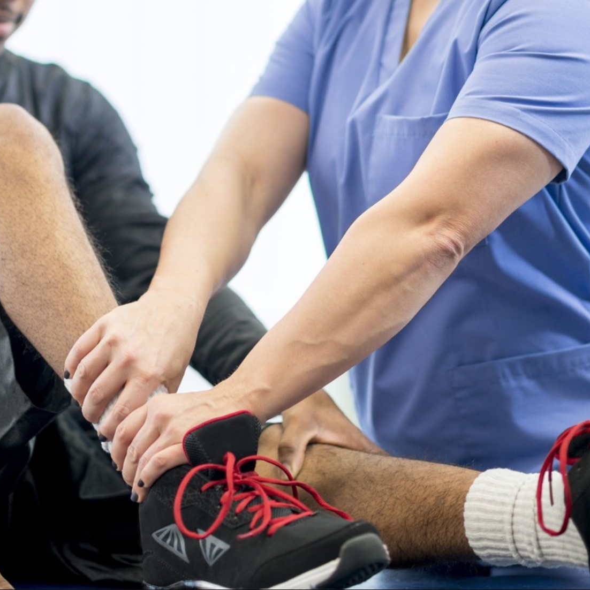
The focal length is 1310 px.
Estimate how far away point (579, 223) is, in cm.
133.7
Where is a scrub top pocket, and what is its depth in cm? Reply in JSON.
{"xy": [533, 401], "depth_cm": 136.6}
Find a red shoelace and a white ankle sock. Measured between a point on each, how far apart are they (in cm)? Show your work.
Red shoelace: pixel (250, 497), depth ≈ 107.6 cm
White ankle sock: pixel (519, 523), depth ≈ 113.3 cm
Offset across the image ≈ 23.5 cm
Depth offset = 113.3 - 107.6 = 5.7 cm
Straight-line distance = √(offset across the image² + depth offset²) = √(23.5² + 5.7²) = 24.2 cm
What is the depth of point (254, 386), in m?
1.128
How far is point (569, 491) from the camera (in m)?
1.092
